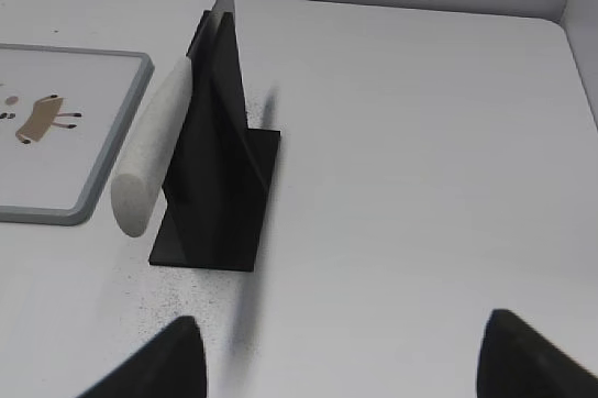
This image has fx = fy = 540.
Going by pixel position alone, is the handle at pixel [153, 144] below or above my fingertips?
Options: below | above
above
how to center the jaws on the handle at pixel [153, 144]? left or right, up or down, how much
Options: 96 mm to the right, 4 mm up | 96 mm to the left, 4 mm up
96 mm to the left, 4 mm up
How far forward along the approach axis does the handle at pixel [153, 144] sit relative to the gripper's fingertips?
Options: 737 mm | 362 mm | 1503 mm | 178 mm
178 mm
